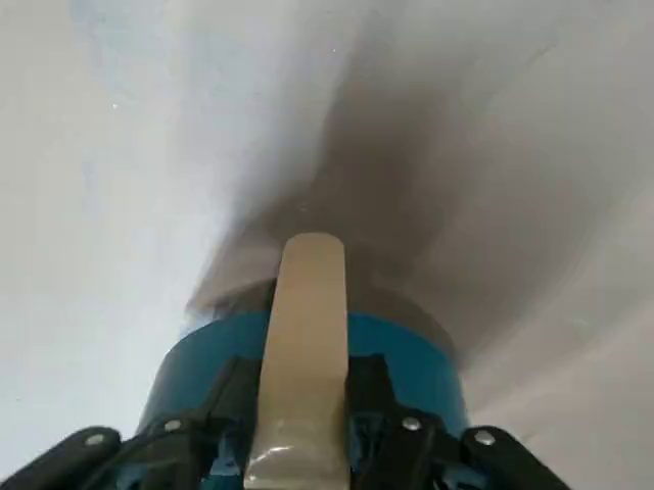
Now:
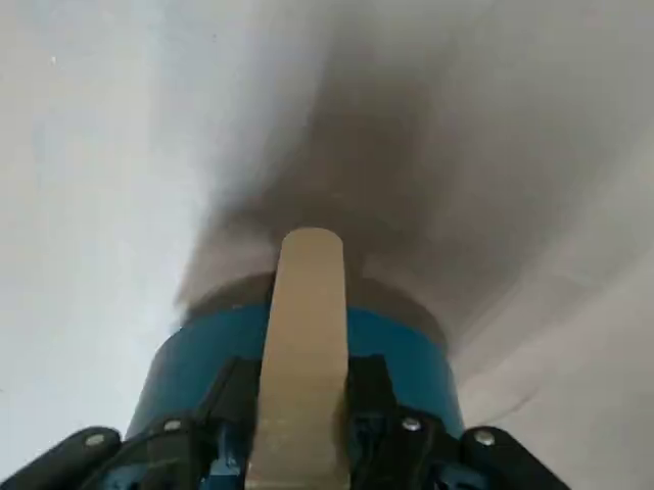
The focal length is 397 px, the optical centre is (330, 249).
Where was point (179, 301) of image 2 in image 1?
[190, 306]
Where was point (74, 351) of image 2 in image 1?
[86, 352]
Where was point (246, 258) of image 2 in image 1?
[258, 267]
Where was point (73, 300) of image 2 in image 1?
[90, 302]
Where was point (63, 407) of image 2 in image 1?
[71, 408]
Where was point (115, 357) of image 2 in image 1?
[126, 360]
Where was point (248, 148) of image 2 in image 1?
[265, 164]
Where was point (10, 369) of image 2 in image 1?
[24, 368]
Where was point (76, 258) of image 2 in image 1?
[96, 262]
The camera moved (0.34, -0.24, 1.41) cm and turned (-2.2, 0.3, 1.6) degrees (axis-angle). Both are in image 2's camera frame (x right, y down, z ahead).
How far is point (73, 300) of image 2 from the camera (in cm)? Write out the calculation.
Match in image 1: (90, 302)
Lens distortion: small
Corrected for the turn = (90, 302) rotated by (2.2, -0.3, -1.6) degrees = (90, 293)
Parallax in x = 90 − 73 = 17 px
Pixels from centre = 90 − 330 = -240 px
Depth = (focal length × move right − pixels from centre × move ahead) / parallax = (397 × 0.34 − (-240) × 1.41) / 17 = (134.98 − (-338.4)) / 17 = 473.38 / 17 = 27.8 cm
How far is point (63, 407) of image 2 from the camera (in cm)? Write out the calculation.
Match in image 1: (71, 408)
Lens distortion: small
Corrected for the turn = (71, 408) rotated by (2.2, -0.3, -1.6) degrees = (76, 398)
Parallax in x = 76 − 63 = 13 px
Pixels from centre = 76 − 330 = -254 px
Depth = (focal length × move right − pixels from centre × move ahead) / parallax = (397 × 0.34 − (-254) × 1.41) / 13 = (134.98 − (-358.14)) / 13 = 493.12 / 13 = 37.9 cm
